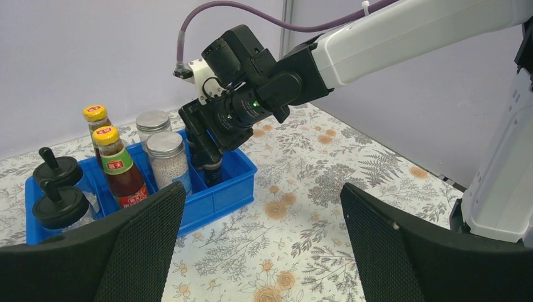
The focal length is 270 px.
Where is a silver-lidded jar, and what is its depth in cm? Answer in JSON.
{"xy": [152, 121], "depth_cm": 48.0}
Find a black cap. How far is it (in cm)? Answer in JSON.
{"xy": [61, 207], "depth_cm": 37.4}
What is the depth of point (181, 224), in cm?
46.0
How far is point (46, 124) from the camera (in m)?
0.647
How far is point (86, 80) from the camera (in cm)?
65.0
